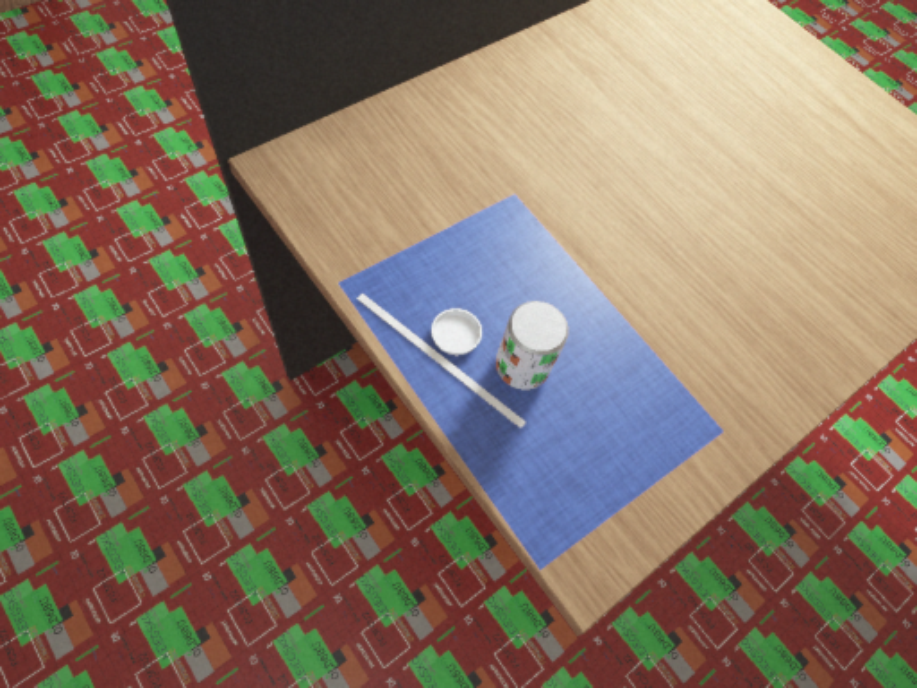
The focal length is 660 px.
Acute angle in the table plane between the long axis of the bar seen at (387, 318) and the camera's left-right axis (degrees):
39
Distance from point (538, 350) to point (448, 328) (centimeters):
17
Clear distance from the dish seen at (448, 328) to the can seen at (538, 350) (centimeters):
3
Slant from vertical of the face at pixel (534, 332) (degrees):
90
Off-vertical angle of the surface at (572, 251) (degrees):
90
